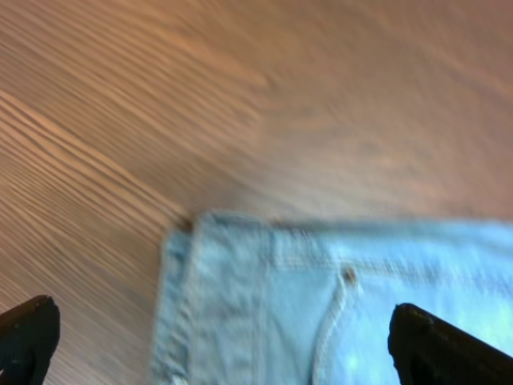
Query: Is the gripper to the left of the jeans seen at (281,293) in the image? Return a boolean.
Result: True
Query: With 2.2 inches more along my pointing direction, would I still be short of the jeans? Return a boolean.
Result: True
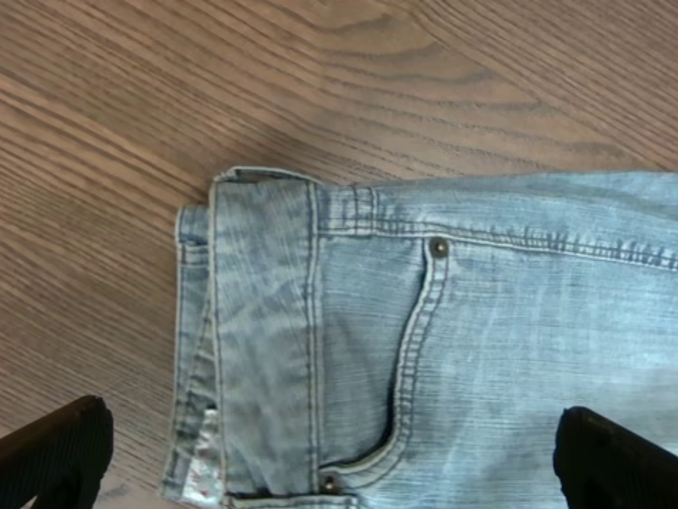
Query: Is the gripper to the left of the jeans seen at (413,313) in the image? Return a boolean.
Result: True
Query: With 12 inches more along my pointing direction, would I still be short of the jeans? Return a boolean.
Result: False
